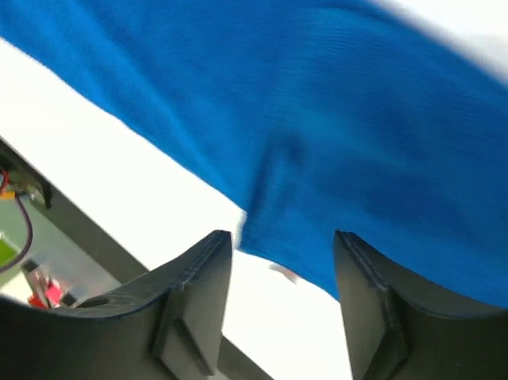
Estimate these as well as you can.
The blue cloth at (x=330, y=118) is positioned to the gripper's right.
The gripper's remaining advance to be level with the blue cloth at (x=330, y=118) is 3.9 centimeters.
